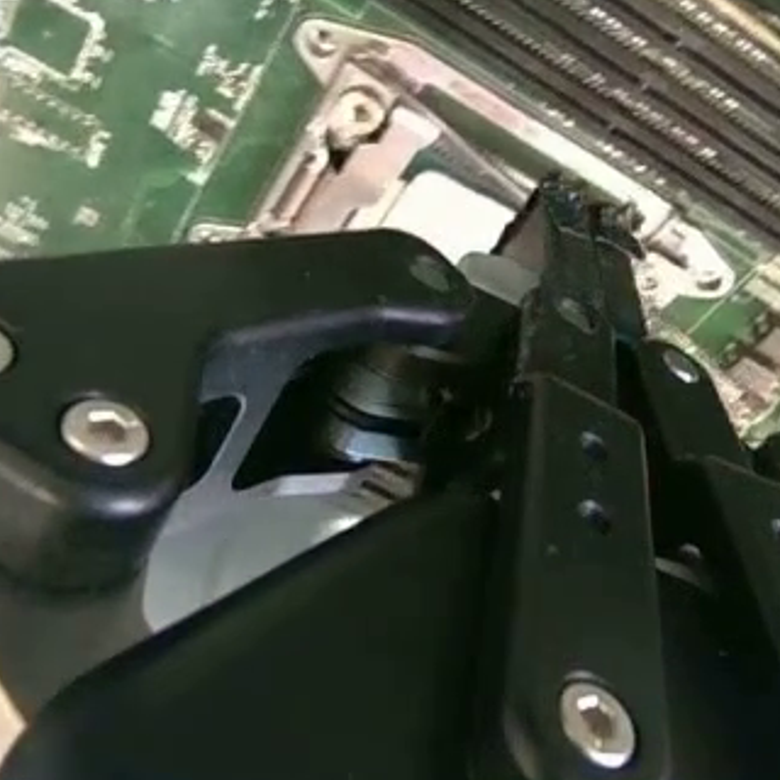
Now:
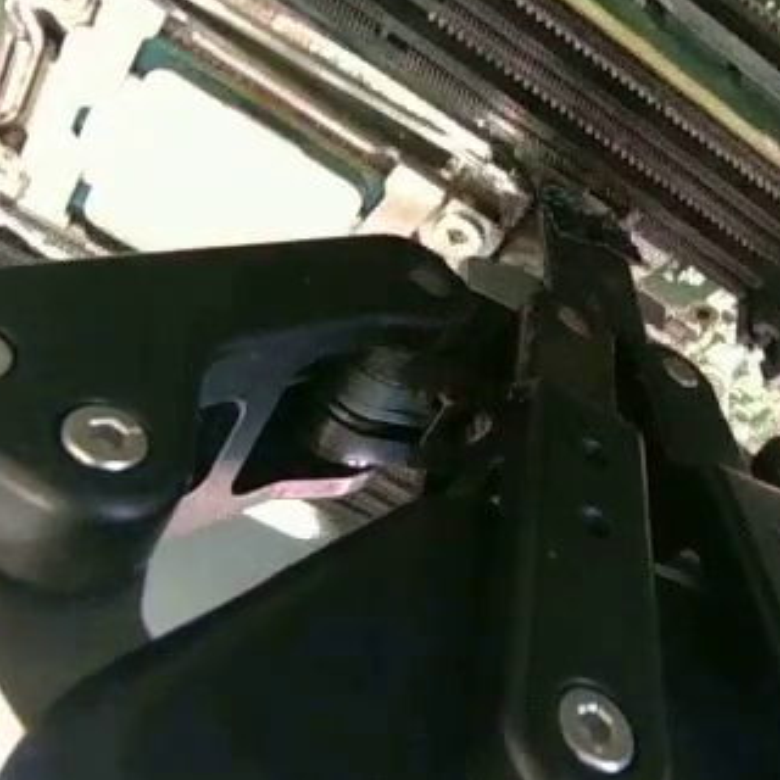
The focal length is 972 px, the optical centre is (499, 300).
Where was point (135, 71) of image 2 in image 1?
[404, 176]
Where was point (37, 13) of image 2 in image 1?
[326, 137]
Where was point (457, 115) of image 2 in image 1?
[652, 186]
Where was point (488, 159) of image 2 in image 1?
[674, 218]
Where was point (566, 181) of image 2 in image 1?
[735, 230]
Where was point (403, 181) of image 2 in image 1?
hidden
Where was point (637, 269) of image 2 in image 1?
out of view
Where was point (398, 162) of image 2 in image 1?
hidden
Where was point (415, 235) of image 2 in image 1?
hidden
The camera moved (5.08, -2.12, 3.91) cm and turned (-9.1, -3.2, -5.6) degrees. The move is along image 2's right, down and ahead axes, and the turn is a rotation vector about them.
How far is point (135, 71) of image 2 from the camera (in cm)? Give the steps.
Same point in image 1: (404, 176)
Lens distortion: small
With the camera's turn undone = (404, 176) rotated by (9.1, 3.2, 5.6) degrees = (477, 9)
Parallax in x = 477 - 135 = 342 px
Pixels from centre = 477 - 499 = -22 px
Depth = (focal length * move right - pixels from centre * move ahead) / parallax = (972 * 5.08 - (-22) * 3.91) / 342 = (4937.76 - (-86.02)) / 342 = 5023.78 / 342 = 14.7 cm
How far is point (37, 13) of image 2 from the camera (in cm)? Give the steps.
Same point in image 1: (326, 137)
Lens distortion: small
With the camera's turn undone = (326, 137) rotated by (9.1, 3.2, 5.6) degrees = (400, -40)
Parallax in x = 400 - 37 = 363 px
Pixels from centre = 400 - 499 = -99 px
Depth = (focal length * move right - pixels from centre * move ahead) / parallax = (972 * 5.08 - (-99) * 3.91) / 363 = (4937.76 - (-387.09)) / 363 = 5324.85 / 363 = 14.7 cm
